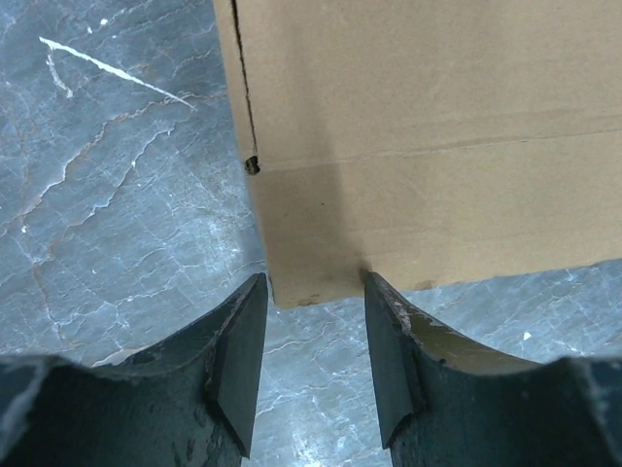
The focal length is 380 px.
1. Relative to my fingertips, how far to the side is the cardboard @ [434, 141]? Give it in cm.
right 4.5
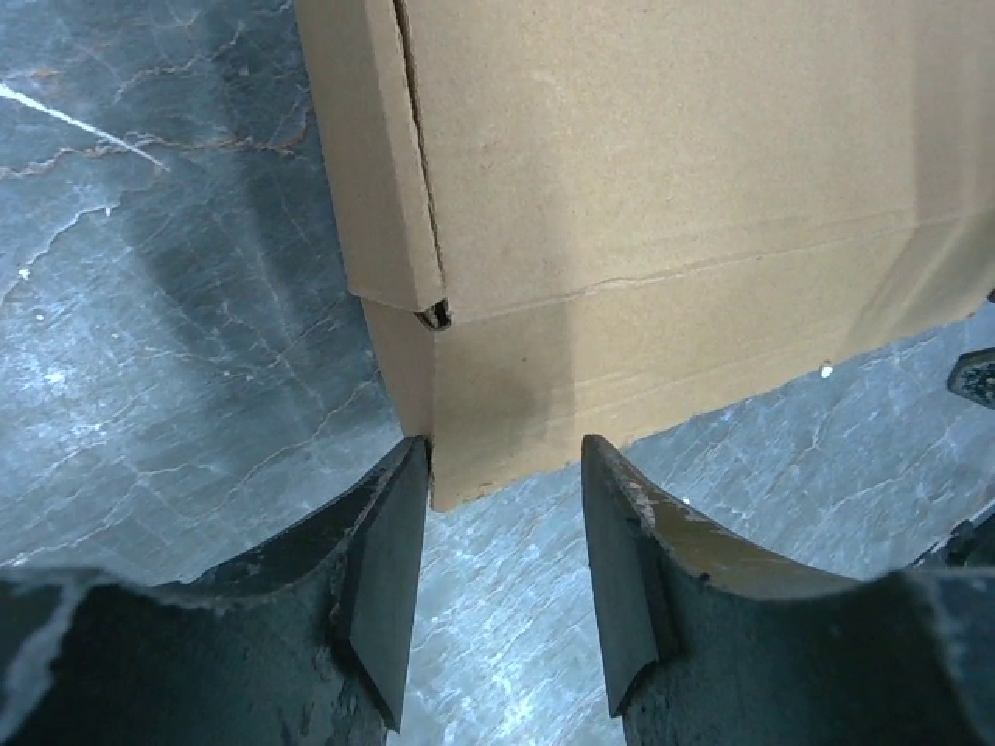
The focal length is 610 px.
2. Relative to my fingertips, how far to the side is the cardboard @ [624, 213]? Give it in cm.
right 3.0
